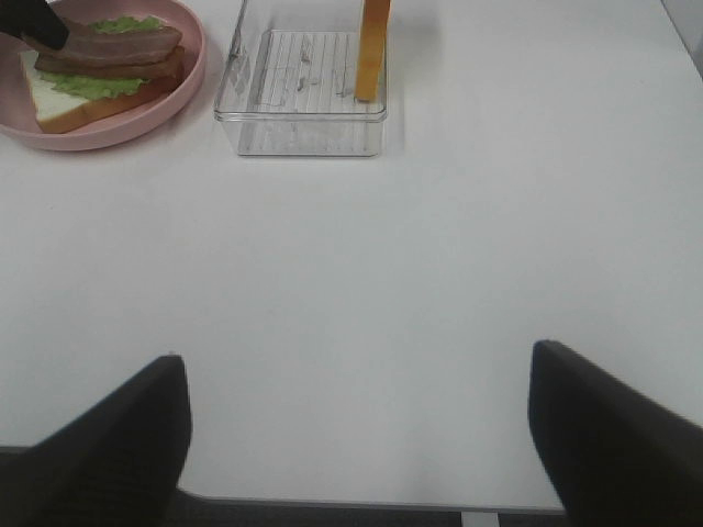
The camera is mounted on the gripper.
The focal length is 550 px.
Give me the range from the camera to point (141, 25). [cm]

Around 51.0 centimetres.

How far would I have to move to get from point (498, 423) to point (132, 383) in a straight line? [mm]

The distance is about 266 millimetres.

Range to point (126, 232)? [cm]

Around 40.8 centimetres.

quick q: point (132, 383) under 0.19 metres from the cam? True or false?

true

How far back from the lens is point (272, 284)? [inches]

It's roughly 14.9 inches from the lens.

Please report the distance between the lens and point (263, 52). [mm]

Approximately 528 millimetres.

